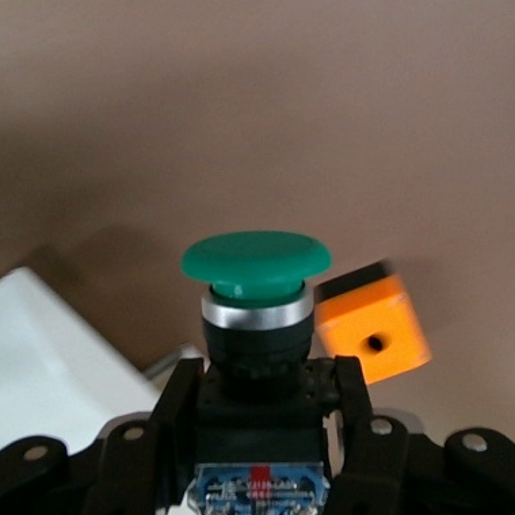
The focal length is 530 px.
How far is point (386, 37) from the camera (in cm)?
41.9
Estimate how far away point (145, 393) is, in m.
0.44
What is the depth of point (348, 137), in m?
0.45
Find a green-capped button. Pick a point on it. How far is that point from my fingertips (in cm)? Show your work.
Where the fingertips would meet: at (268, 384), depth ≈ 16.4 cm
Green-capped button: at (252, 269), depth ≈ 12.2 cm
Forward = object depth − fingertip depth = 12.2 − 16.4 = -4.2 cm
Right of the fingertips ≈ -0.1 cm
Down from the fingertips ≈ -4.2 cm
Straight-line distance = √(forward² + right² + down²) = √((-4.2)² + (-0.1)² + (-4.2)²) = 5.9 cm
